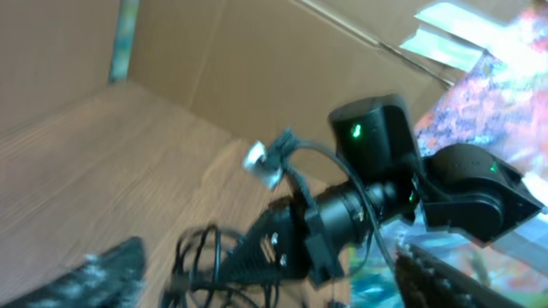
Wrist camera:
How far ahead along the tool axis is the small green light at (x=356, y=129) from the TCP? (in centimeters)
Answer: 15.7 centimeters
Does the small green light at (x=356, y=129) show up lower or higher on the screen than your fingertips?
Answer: higher
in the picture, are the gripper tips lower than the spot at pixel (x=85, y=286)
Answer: no
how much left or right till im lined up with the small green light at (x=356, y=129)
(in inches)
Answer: 2.8 inches right
